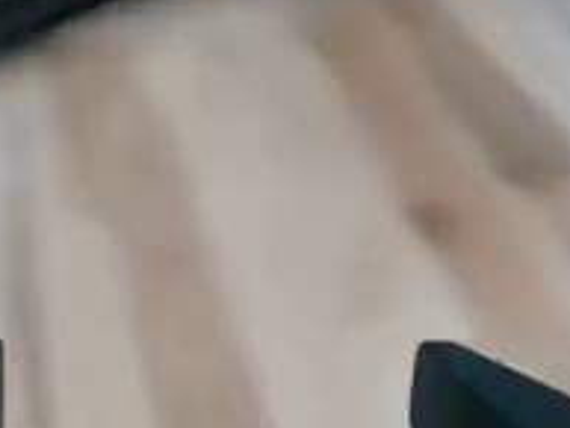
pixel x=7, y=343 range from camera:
0.453 meters
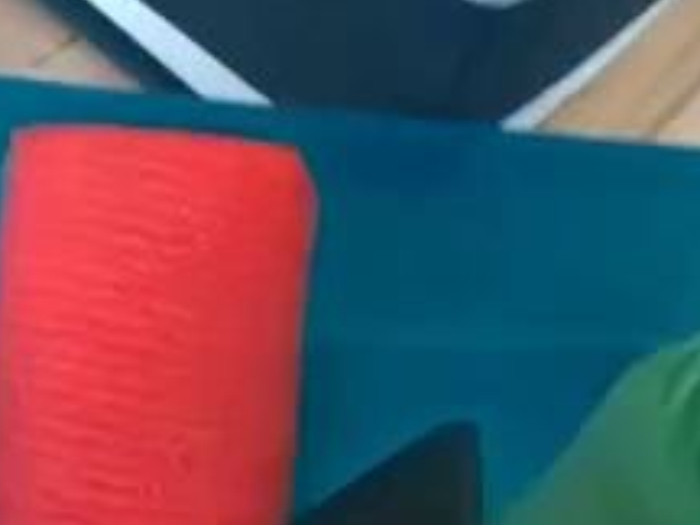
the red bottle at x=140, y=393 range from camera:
0.157 meters
